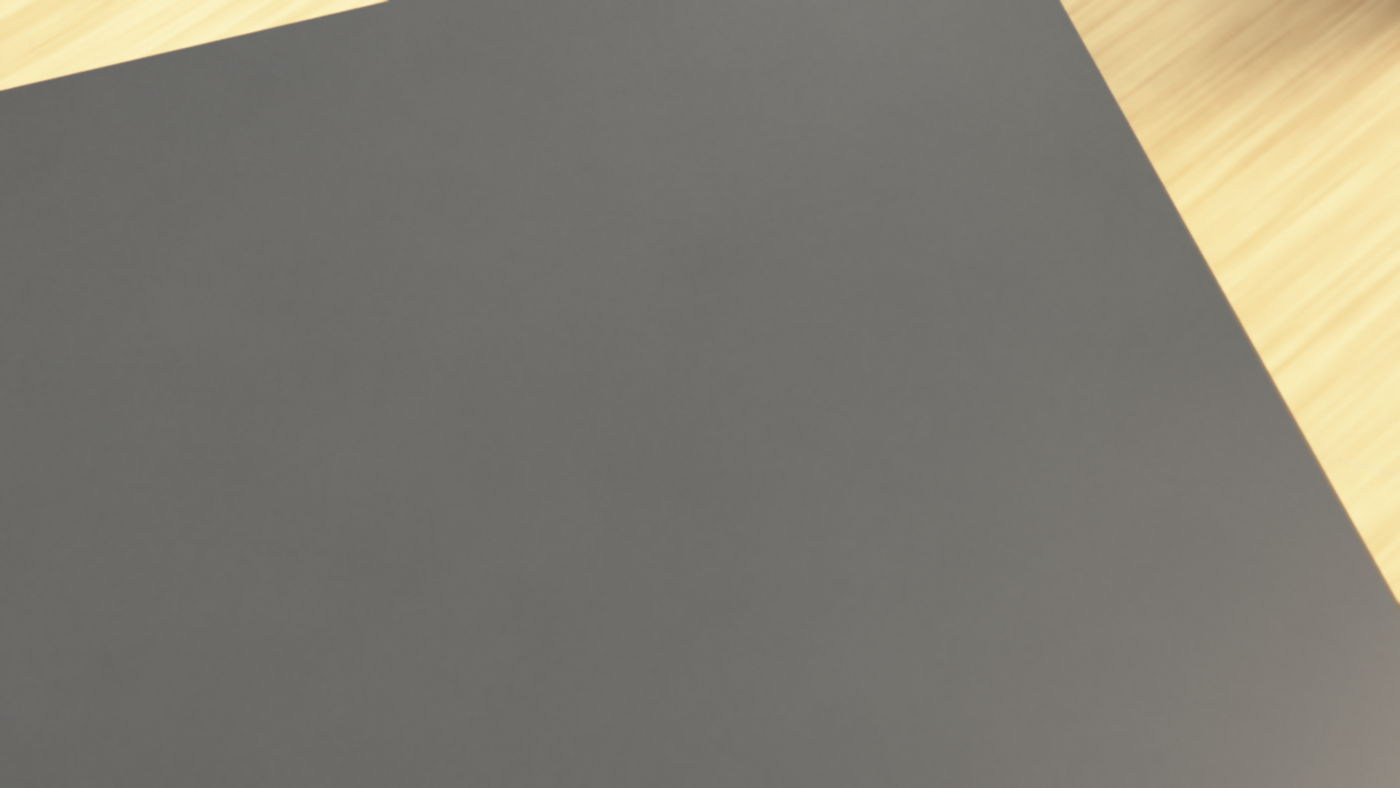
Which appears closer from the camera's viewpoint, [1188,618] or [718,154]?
[1188,618]

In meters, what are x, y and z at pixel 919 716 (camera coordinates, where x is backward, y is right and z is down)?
(-0.235, 0.022, 0.033)

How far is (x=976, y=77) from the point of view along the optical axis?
11.35 inches

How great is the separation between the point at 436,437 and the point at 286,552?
0.02 meters

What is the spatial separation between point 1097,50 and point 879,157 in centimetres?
7.0

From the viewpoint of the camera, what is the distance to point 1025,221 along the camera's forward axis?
0.27m

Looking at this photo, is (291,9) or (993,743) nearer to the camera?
(993,743)

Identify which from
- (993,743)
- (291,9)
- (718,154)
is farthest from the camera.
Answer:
(291,9)

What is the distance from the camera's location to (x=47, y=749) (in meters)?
0.24

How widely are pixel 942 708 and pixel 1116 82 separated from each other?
129mm

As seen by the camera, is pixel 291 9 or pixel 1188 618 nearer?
pixel 1188 618

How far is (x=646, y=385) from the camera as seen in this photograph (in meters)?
0.26

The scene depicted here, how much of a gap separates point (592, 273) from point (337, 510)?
4.3 cm

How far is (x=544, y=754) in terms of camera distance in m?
0.23

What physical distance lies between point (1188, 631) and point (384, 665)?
8.4 cm

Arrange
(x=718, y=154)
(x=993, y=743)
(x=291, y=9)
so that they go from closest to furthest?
(x=993, y=743) → (x=718, y=154) → (x=291, y=9)

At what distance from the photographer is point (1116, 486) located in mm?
251

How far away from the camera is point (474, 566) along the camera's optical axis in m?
0.25

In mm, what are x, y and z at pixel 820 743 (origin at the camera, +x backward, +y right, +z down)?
(-234, 12, 36)

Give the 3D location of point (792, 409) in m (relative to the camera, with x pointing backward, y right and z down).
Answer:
(-0.259, 0.010, 0.002)

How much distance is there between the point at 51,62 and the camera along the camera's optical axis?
343 mm

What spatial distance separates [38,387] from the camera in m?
0.27

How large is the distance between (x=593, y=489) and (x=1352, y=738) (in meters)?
0.08
